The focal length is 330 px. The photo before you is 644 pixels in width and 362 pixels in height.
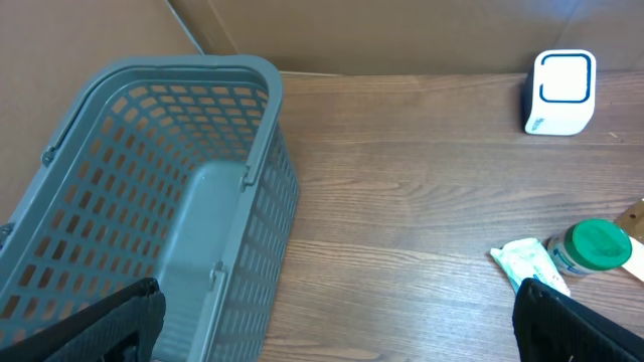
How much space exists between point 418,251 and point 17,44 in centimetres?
65.8

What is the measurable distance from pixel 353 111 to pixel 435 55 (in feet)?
0.648

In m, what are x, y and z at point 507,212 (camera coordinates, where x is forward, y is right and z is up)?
(0.541, 0.307, -0.051)

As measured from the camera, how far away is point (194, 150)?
630 mm

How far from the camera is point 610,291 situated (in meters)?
0.468

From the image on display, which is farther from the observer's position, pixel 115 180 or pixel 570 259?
pixel 115 180

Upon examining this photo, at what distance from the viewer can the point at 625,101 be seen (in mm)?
578

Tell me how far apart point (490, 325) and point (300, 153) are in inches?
17.47

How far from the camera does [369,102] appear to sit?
690 mm

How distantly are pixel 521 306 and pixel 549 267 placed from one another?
47.1 centimetres

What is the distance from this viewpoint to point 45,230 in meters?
0.404

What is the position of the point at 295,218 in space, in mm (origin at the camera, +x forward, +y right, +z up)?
(614, -52, -69)

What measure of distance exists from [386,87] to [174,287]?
576 millimetres

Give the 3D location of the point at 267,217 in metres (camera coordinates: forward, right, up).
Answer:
(0.432, -0.074, -0.047)

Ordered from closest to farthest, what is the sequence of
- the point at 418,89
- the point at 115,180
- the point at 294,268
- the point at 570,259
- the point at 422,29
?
1. the point at 570,259
2. the point at 115,180
3. the point at 294,268
4. the point at 422,29
5. the point at 418,89

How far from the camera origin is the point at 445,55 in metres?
0.656

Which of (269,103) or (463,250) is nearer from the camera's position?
(269,103)

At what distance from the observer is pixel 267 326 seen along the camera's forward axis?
1.734 feet

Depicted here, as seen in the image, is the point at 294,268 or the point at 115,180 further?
the point at 294,268

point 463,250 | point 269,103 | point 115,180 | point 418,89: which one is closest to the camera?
point 269,103

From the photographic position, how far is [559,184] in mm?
542

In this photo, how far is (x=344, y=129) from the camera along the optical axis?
0.675 m

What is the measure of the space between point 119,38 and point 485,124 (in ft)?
2.293
